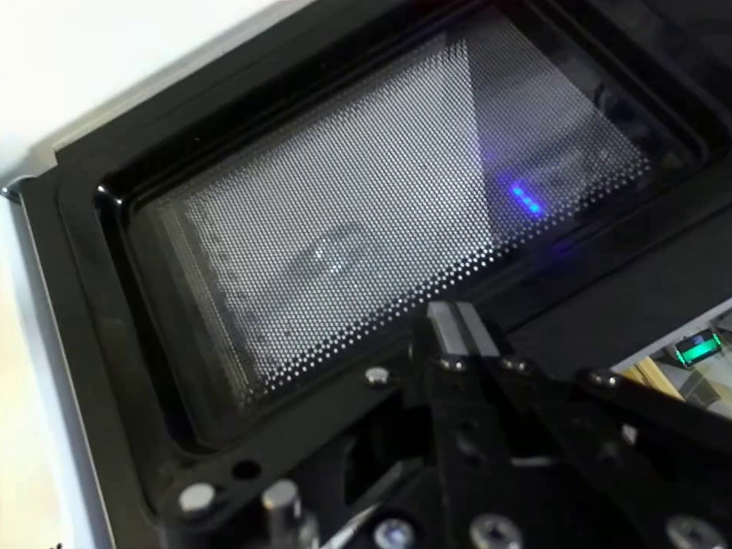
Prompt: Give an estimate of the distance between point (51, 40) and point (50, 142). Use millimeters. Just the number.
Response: 64

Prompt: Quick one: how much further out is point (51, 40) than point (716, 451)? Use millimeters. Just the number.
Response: 149

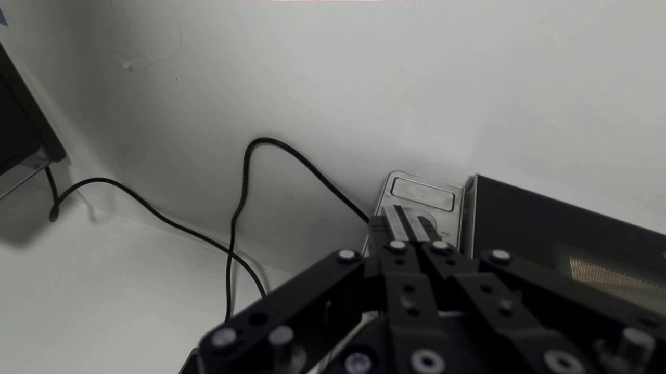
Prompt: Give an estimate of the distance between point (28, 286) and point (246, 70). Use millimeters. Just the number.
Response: 553

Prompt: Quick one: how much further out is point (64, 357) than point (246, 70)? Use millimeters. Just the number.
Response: 154

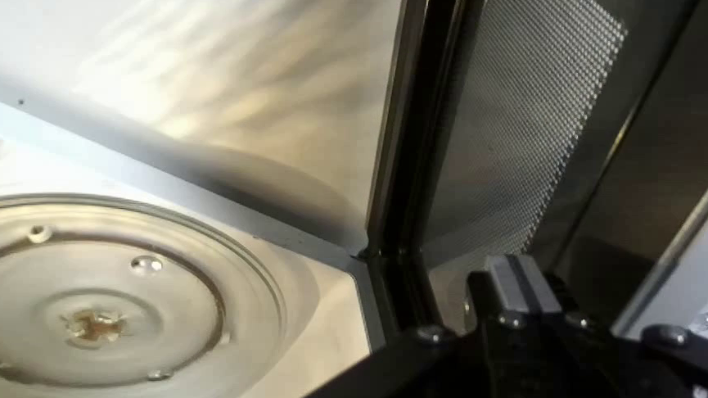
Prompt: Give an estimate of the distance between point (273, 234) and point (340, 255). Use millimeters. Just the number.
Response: 62

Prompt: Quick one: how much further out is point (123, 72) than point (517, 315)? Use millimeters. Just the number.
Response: 226

